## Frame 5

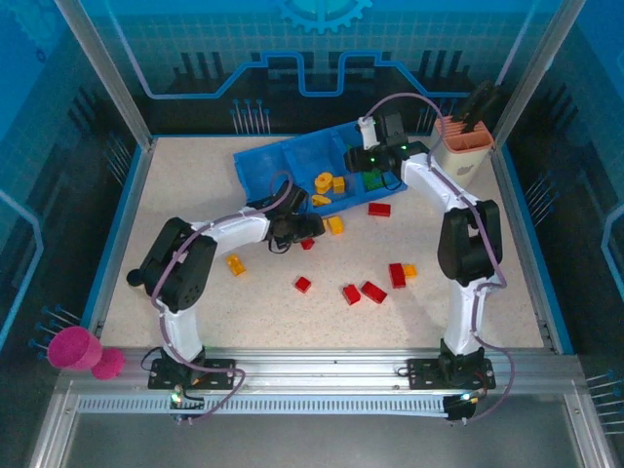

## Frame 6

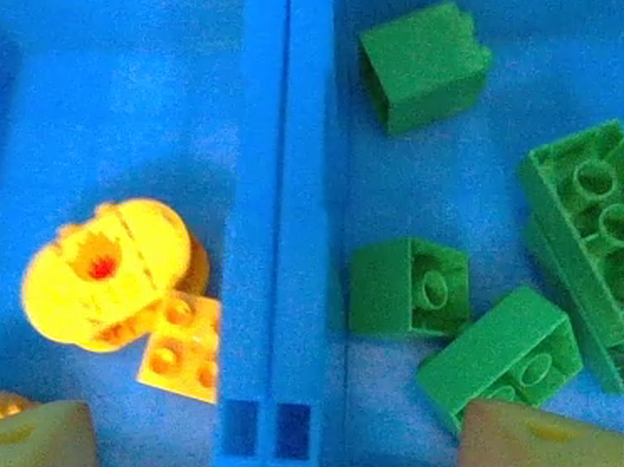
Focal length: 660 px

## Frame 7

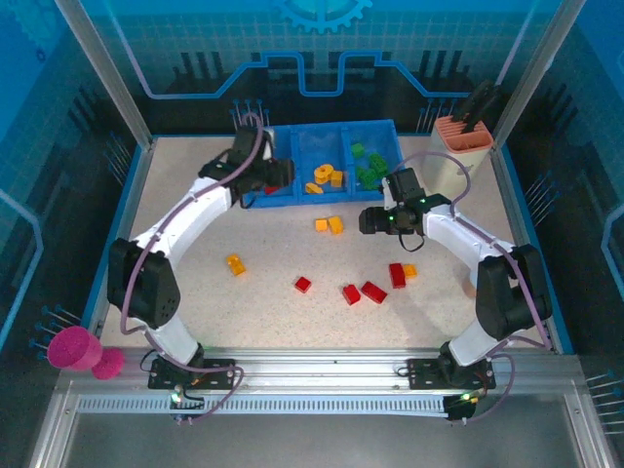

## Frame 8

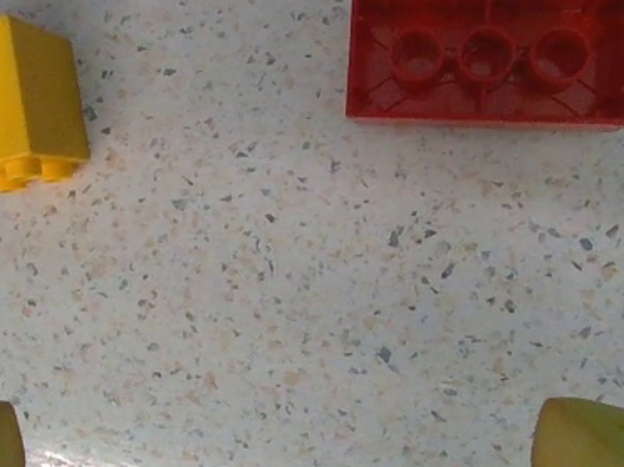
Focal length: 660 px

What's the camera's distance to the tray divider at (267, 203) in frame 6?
14.9cm
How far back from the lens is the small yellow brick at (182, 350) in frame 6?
21.1cm
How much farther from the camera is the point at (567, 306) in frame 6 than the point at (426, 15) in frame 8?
6.7cm
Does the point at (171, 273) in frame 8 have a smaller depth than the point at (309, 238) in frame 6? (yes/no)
No
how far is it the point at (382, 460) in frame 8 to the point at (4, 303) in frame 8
12.4cm
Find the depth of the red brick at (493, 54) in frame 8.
15.8cm
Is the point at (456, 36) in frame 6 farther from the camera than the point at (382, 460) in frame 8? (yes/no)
Yes
